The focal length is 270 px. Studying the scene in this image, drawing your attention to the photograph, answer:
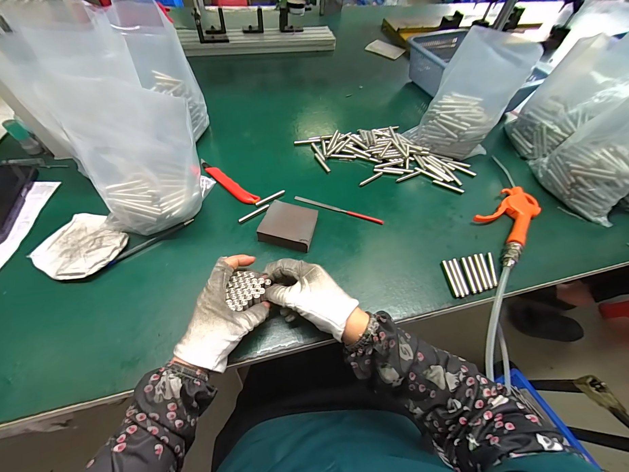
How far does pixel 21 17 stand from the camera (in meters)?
0.62

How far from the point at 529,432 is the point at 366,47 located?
108.0 centimetres

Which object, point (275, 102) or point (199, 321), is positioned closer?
point (199, 321)

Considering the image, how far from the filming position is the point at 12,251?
40.1cm

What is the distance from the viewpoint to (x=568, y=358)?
1164 millimetres

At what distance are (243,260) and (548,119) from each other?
26.72 inches

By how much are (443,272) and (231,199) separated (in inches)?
14.56

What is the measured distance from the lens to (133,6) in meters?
0.42

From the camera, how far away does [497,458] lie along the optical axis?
0.23 meters

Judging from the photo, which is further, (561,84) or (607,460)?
(607,460)

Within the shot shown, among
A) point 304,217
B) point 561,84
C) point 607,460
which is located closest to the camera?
point 304,217

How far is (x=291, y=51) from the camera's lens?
0.88 meters

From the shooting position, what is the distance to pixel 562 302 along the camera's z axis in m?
1.27

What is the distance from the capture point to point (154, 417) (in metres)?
0.24

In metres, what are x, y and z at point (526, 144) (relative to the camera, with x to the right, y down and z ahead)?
(0.468, -0.203, 0.591)

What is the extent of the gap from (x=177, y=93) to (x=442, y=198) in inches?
21.19

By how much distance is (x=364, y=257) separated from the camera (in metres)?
0.42

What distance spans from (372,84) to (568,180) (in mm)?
536

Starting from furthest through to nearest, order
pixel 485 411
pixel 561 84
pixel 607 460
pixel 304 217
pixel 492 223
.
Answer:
pixel 607 460 > pixel 561 84 > pixel 492 223 > pixel 304 217 > pixel 485 411

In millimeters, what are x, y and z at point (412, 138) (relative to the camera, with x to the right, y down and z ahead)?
(221, -222, 605)

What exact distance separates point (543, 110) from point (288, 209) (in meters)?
0.57

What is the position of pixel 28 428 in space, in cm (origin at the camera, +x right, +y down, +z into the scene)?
(-61.7, 41.6, 57.4)
